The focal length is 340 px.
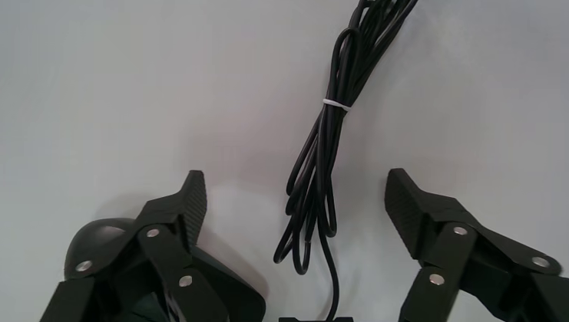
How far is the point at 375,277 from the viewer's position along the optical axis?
17.2 cm

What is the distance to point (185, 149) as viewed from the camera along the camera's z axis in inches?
7.19

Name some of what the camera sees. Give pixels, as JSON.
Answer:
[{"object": "mouse", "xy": [100, 236]}]

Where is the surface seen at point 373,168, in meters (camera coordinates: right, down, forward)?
(0.044, 0.004, 0.168)

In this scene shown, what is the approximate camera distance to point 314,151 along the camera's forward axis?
0.532 feet

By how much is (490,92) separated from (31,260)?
0.279 metres

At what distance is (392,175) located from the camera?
151 mm

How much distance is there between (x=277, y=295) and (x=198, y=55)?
0.136 metres

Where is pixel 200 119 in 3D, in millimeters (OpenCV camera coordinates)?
(-45, -22, 180)

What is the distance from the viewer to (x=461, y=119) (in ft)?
0.523

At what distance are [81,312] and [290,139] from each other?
117 millimetres

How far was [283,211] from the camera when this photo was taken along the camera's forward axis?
0.176 metres

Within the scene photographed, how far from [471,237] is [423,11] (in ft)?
0.354

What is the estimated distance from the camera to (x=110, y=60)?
0.185 meters

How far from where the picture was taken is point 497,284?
0.102 meters
